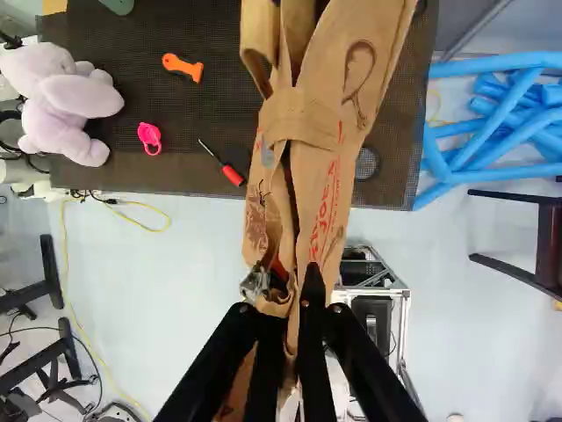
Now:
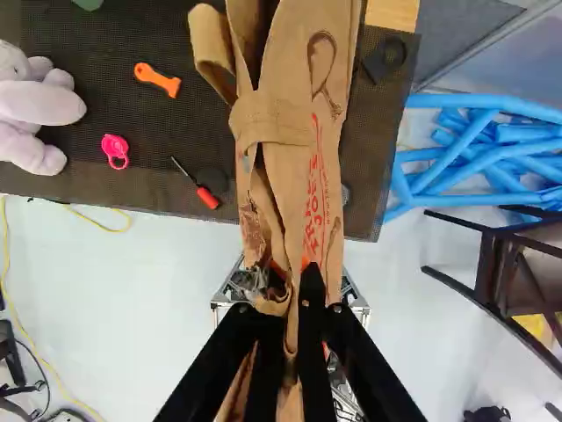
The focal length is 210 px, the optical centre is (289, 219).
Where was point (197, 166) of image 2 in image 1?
[222, 146]
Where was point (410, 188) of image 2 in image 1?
[448, 165]
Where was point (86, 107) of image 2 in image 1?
[124, 101]
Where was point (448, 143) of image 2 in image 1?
[488, 112]
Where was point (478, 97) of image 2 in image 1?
[516, 56]
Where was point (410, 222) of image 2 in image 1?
[452, 204]
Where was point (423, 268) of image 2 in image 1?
[472, 256]
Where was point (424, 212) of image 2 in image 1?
[468, 192]
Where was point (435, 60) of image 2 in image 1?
[462, 20]
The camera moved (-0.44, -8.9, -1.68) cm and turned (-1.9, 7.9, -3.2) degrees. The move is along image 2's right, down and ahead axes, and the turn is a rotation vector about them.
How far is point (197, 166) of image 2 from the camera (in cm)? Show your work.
In image 1: (222, 146)
Lens distortion: small
Corrected for the turn = (222, 146) rotated by (1.9, -7.9, 3.2) degrees = (192, 129)
Shift in y = 129 − 166 = -37 px
Pixels from centre = 129 − 219 = -90 px
Depth = (focal length × move down − pixels from centre × move ahead) ÷ shift = (210 × (-8.9) − (-90) × (-1.68)) ÷ (-37) = (-1869 − 151.2) ÷ (-37) = -2020.2 ÷ (-37) = 54.6 cm
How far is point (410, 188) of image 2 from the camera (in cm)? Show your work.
In image 1: (448, 165)
Lens distortion: small
Corrected for the turn = (448, 165) rotated by (1.9, -7.9, 3.2) degrees = (410, 170)
Shift in y = 170 − 188 = -18 px
Pixels from centre = 170 − 219 = -49 px
Depth = (focal length × move down − pixels from centre × move ahead) ÷ shift = (210 × (-8.9) − (-49) × (-1.68)) ÷ (-18) = (-1869 − 82.32) ÷ (-18) = -1951.32 ÷ (-18) = 108.4 cm
